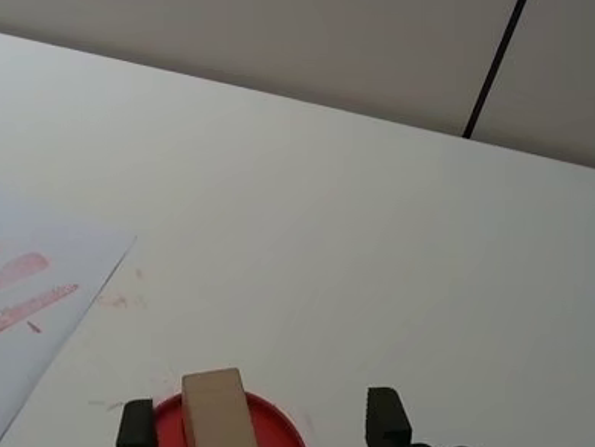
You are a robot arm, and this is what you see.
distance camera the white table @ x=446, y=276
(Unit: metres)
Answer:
About 0.300 metres.
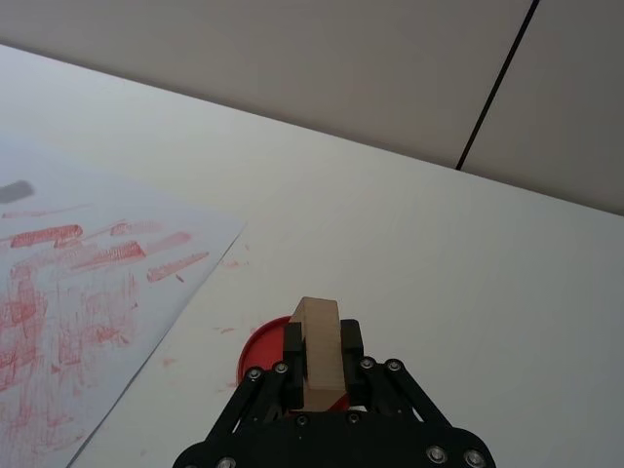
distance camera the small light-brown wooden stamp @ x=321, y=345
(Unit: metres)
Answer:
About 0.164 metres.
